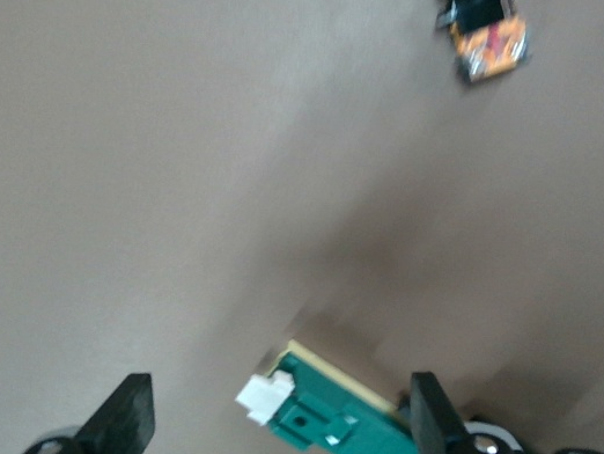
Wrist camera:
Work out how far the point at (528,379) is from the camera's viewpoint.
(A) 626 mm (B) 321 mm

B

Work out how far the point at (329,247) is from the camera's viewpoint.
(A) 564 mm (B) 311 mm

B

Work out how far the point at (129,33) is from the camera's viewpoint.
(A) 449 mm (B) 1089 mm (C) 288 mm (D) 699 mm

C

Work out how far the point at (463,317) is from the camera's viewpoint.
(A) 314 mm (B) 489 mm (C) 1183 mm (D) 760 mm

A

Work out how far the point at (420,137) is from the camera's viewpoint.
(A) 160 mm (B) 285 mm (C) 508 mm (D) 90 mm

B

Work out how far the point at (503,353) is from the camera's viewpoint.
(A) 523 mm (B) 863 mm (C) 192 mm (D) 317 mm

D

